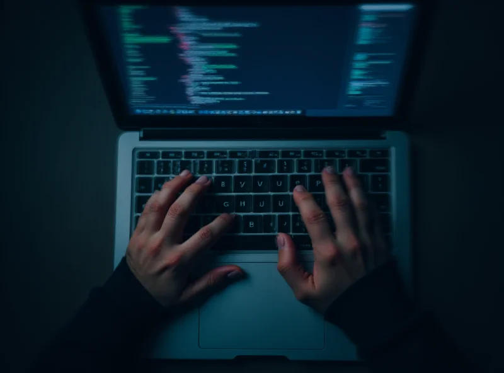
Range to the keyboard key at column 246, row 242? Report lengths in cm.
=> 45.7
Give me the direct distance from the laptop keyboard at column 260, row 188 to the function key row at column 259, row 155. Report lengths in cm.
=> 3.6
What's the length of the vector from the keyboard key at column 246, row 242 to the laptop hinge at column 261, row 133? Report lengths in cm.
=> 12.2
